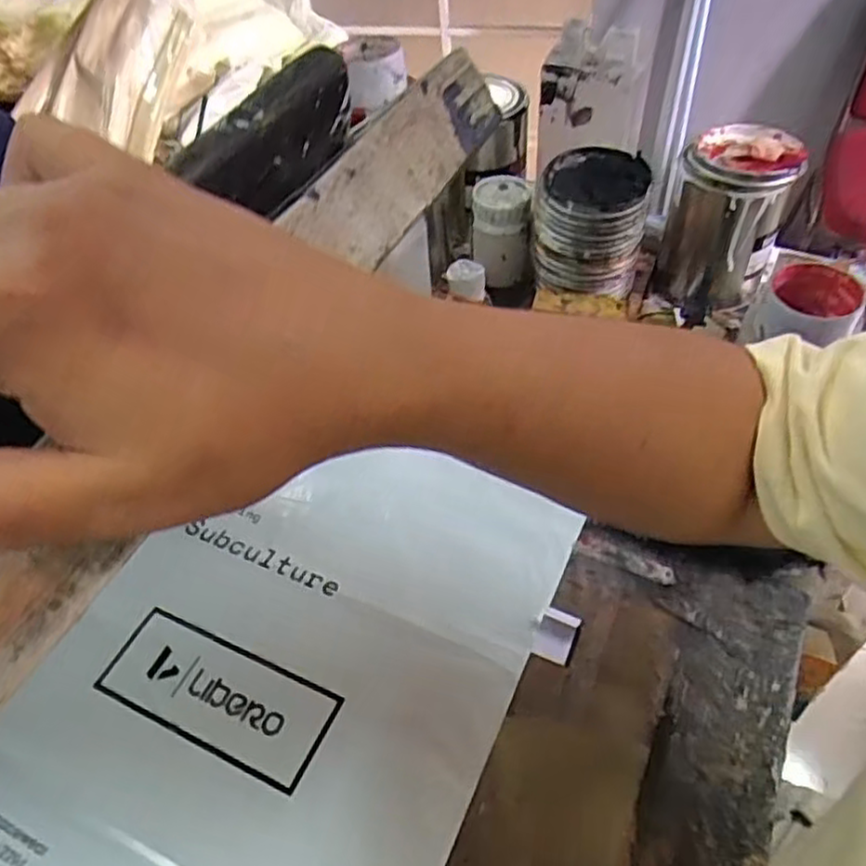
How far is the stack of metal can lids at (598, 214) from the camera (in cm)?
70.2
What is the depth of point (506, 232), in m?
0.720
